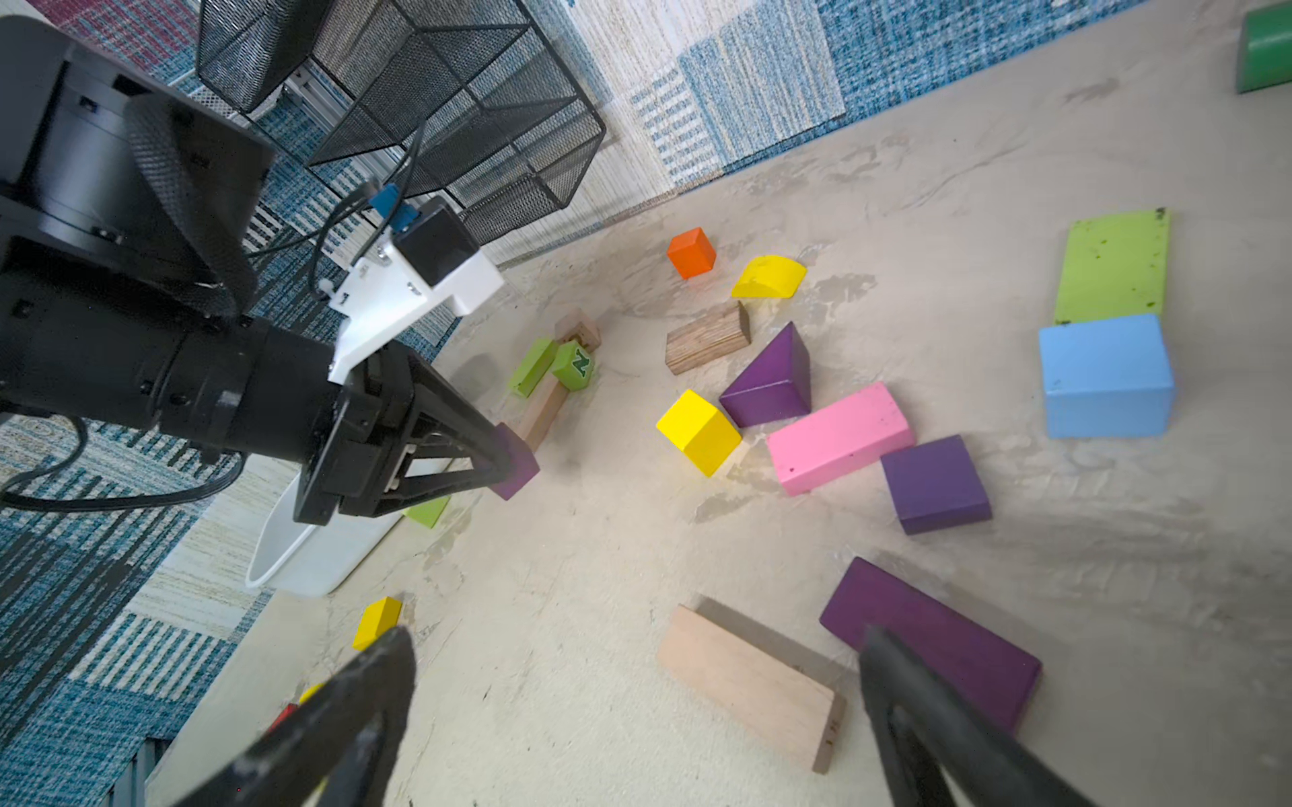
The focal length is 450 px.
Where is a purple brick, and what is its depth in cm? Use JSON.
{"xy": [993, 674], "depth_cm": 13.9}
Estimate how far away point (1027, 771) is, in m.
0.060
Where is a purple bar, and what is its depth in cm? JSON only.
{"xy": [522, 458], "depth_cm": 29.3}
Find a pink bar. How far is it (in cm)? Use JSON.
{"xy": [845, 435], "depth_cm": 21.2}
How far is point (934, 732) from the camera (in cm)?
7.2
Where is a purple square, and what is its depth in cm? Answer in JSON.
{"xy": [935, 485], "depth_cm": 17.7}
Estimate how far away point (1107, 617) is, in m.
0.142
